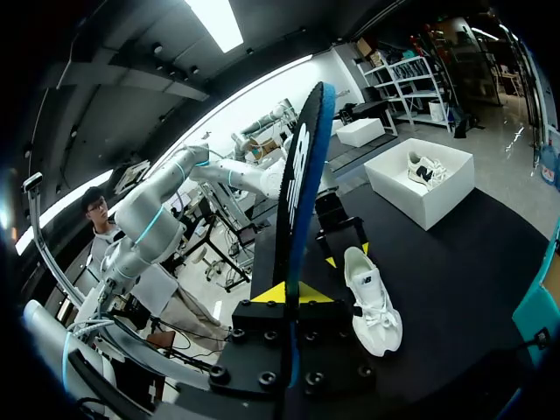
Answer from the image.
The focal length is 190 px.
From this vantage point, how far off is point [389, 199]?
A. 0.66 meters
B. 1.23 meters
A
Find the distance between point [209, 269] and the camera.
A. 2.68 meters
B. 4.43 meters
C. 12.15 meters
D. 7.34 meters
A
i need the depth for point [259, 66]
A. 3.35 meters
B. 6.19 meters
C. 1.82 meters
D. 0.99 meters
A
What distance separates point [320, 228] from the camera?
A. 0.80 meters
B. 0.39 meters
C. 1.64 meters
A
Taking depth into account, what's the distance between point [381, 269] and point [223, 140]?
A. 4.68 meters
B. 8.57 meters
A
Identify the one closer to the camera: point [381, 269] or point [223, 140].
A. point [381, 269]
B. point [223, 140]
A
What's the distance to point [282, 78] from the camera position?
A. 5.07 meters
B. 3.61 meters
B
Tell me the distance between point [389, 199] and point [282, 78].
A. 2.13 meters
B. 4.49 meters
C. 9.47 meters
B
